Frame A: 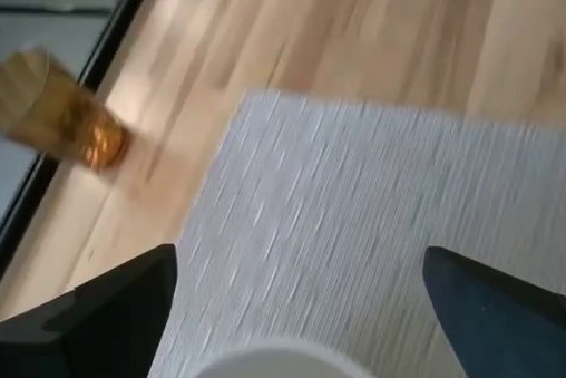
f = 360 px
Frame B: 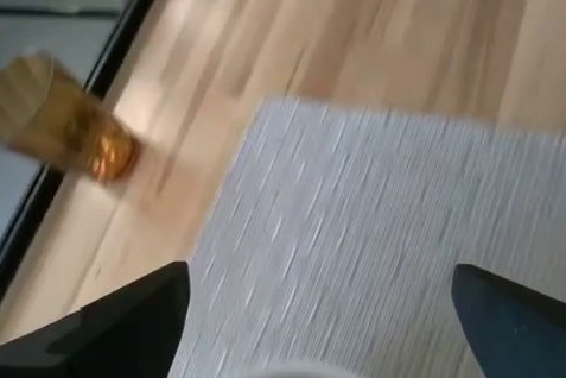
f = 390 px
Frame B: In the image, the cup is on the left.
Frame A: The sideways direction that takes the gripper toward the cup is left.
